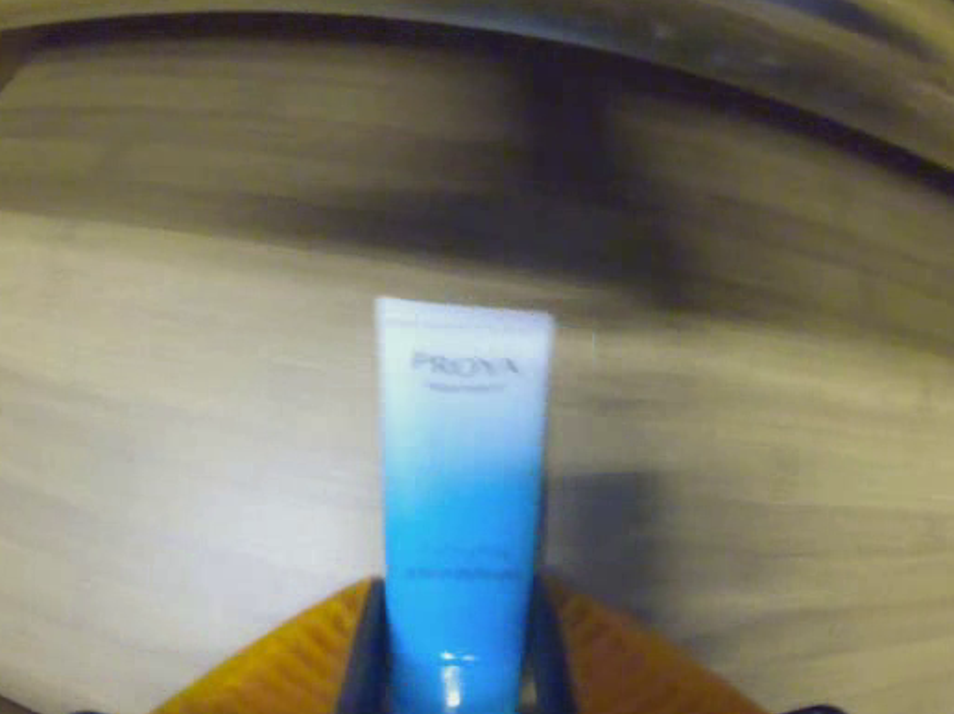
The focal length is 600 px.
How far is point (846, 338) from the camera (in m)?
0.192
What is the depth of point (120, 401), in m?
0.160
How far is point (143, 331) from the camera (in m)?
0.165
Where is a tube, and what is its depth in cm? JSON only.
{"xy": [449, 561], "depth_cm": 11.6}
